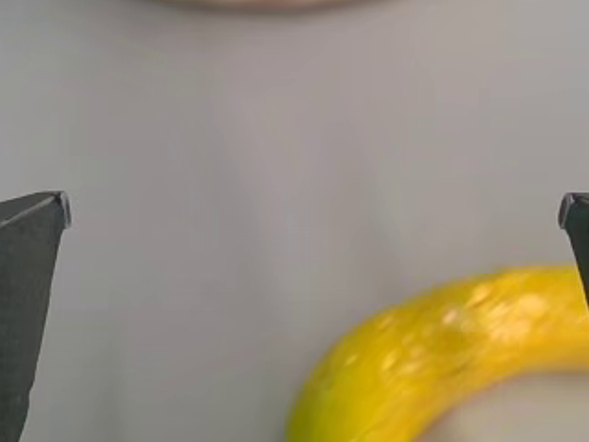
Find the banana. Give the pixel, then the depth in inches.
(432,369), 6 inches
